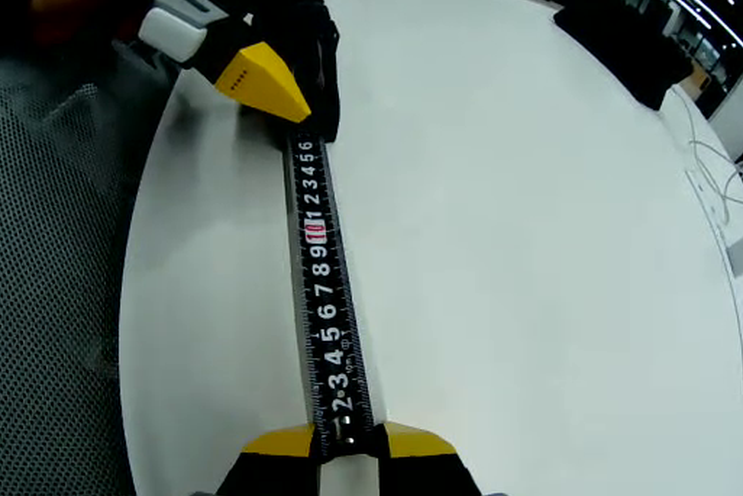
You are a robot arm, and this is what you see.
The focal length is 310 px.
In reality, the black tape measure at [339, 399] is 0.02 m wide.
